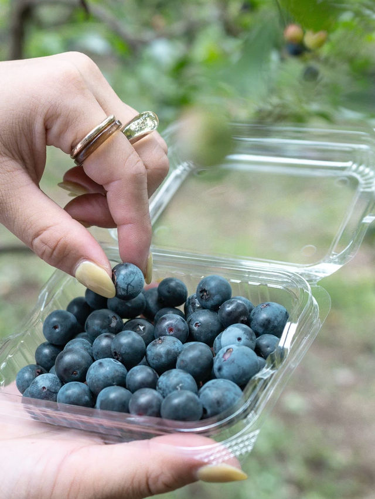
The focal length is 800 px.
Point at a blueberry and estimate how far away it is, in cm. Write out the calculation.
Location: (236, 364)
Endpoints: (213, 362), (258, 365)
Span in the image = sqrt((258 - 213)^2 + (365 - 362)^2) = 45 px
Physical span ≈ 1.5 cm
Distance from the camera = focal length * physical span / span in the image = 800 * 1.5 / 45 = 26.7 cm
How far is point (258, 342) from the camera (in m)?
0.287
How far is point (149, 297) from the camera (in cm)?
32.3
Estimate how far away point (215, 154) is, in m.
0.354
